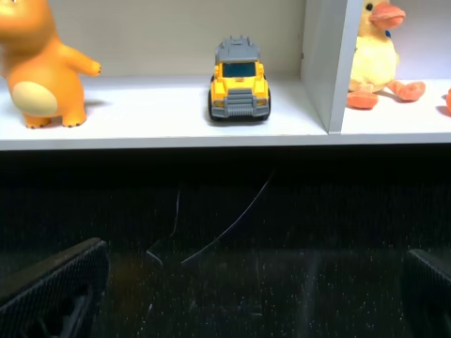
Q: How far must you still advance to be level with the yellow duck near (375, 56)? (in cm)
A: 29.6
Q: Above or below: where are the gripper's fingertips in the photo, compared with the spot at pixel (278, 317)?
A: above
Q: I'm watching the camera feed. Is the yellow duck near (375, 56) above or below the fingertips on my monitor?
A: above
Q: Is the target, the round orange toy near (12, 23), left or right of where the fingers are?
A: left
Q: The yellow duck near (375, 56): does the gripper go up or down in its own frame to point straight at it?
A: up
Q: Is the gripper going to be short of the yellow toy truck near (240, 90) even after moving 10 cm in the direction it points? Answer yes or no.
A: yes
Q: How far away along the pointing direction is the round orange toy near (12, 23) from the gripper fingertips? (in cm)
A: 19.3
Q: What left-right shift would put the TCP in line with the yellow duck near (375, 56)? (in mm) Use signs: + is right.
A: +133
